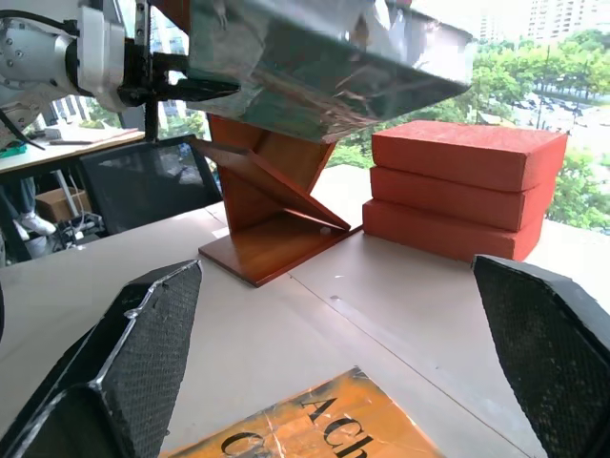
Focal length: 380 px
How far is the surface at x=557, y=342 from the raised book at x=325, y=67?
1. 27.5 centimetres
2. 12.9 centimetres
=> 1
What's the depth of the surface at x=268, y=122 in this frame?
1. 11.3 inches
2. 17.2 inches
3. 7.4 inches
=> 2
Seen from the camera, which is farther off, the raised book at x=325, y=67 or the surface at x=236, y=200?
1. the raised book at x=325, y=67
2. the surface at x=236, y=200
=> 2
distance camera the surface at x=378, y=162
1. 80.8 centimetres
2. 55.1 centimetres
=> 2
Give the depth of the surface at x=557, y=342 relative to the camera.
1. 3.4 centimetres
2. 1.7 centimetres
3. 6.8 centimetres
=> 3
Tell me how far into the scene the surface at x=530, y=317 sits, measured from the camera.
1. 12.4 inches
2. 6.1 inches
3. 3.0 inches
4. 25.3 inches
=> 3
